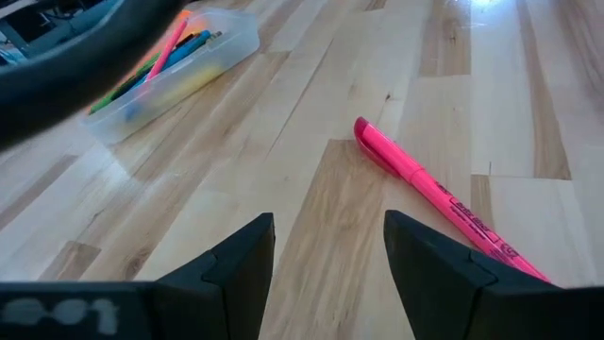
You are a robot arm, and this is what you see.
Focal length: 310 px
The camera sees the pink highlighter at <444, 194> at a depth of 154 mm.
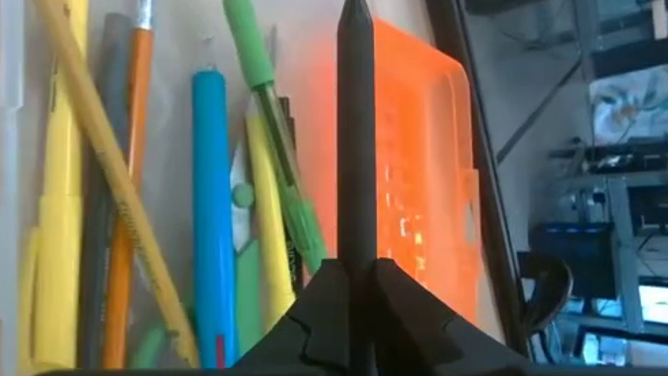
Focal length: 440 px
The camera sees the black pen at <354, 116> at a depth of 106 mm.
